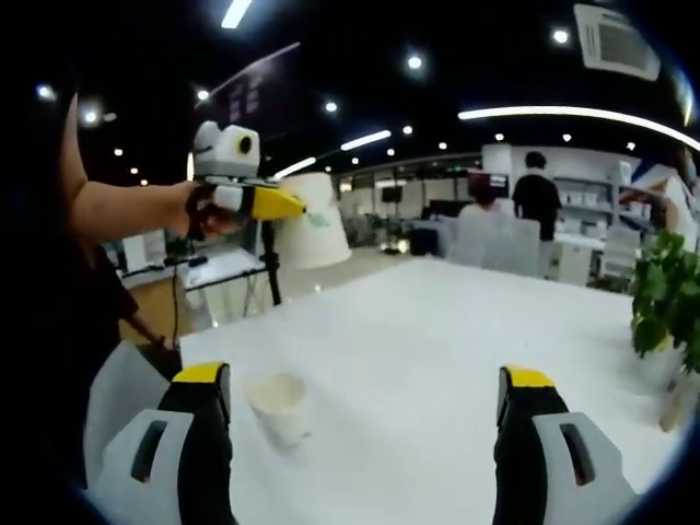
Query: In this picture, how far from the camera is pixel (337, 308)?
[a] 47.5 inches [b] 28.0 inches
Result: [b] 28.0 inches
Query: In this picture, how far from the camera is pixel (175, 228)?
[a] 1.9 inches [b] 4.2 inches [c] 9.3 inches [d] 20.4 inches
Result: [c] 9.3 inches
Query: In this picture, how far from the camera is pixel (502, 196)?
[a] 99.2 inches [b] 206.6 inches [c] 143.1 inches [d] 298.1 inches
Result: [a] 99.2 inches
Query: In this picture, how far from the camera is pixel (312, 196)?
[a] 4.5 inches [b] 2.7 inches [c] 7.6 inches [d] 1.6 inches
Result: [c] 7.6 inches
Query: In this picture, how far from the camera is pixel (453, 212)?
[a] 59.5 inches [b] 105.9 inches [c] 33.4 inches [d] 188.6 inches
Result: [d] 188.6 inches
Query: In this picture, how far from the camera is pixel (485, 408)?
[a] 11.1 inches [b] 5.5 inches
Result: [a] 11.1 inches
